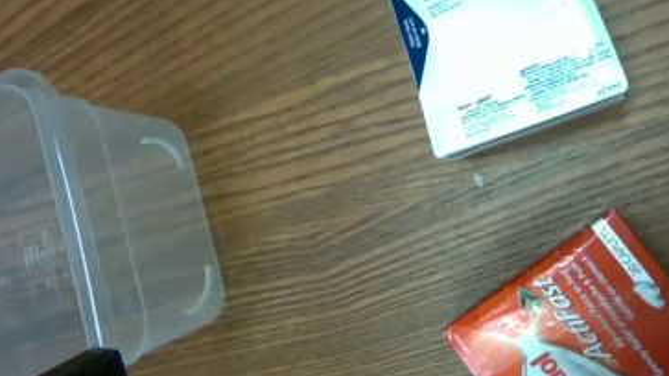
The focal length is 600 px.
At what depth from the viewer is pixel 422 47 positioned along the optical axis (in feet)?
0.81

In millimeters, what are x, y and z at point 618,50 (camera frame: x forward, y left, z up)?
(248, -125, 60)

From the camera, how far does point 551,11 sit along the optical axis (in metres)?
0.22

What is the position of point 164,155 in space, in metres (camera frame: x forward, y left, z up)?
(0.305, 0.082, 0.016)

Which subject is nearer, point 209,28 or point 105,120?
point 105,120

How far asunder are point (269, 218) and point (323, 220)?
3.0cm

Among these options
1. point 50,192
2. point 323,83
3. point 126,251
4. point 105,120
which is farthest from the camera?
point 50,192

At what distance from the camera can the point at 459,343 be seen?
9.65 inches

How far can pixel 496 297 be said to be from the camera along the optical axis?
24.0cm

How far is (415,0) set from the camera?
0.811ft

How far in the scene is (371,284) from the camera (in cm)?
29.6

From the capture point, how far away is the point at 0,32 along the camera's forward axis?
39.1 centimetres

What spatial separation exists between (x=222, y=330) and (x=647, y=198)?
223mm

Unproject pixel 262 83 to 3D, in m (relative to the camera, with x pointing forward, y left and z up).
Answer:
(0.318, 0.037, 0.055)

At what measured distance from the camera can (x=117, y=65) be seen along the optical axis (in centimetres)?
35.5

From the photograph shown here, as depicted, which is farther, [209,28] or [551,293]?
[209,28]

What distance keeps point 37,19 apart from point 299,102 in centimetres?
18.5

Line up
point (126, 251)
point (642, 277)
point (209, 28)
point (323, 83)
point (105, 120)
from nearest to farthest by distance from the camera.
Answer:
point (642, 277), point (126, 251), point (105, 120), point (323, 83), point (209, 28)

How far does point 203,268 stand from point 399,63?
0.14m

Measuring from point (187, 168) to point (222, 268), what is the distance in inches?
2.20

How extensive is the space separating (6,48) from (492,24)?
1.011 feet

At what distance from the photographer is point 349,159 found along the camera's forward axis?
29.9 centimetres
